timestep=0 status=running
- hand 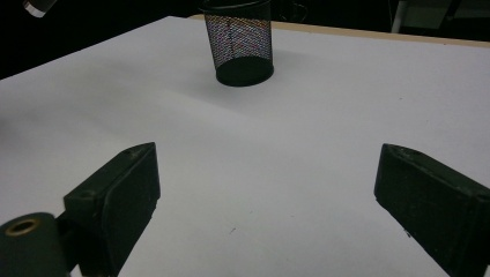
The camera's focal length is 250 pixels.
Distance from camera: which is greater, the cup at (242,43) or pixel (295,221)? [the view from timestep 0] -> The cup at (242,43)
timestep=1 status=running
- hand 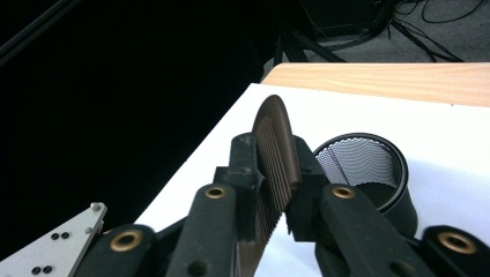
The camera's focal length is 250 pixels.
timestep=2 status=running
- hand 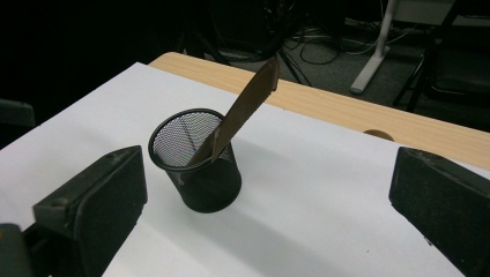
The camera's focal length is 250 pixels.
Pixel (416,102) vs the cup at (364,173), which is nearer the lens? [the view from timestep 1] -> The cup at (364,173)
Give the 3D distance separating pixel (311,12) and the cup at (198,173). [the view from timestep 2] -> 188.6 centimeters
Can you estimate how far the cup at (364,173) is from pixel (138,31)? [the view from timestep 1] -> 110.7 centimeters
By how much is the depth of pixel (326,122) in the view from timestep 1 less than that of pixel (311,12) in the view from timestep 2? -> 139.0 centimeters
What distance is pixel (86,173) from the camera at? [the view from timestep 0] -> 24.0 centimeters
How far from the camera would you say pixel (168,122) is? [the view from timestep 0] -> 29.1 centimeters
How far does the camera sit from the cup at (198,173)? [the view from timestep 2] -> 24.9 centimeters
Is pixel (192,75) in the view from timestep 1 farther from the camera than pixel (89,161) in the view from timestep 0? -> Yes
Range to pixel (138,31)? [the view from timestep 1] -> 107.5 centimeters
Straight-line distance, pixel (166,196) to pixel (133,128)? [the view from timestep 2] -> 16.7 centimeters
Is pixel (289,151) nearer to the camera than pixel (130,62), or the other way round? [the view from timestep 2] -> Pixel (289,151)
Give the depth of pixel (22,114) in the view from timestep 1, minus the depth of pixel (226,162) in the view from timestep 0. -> 63.2 centimeters
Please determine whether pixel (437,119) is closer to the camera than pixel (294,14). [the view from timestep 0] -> Yes
